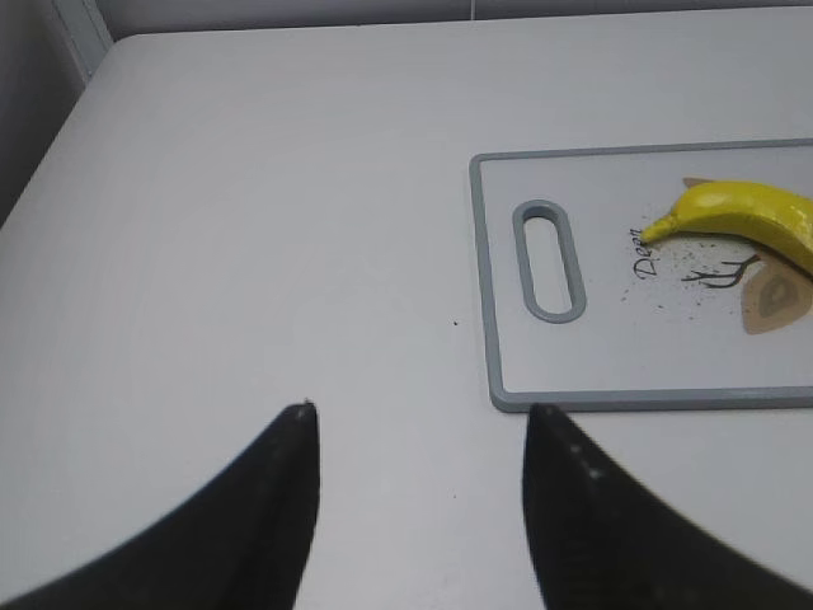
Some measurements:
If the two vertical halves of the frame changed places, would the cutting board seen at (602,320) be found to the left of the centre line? yes
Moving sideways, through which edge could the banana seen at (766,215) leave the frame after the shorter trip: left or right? right
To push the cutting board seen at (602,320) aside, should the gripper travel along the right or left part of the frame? right
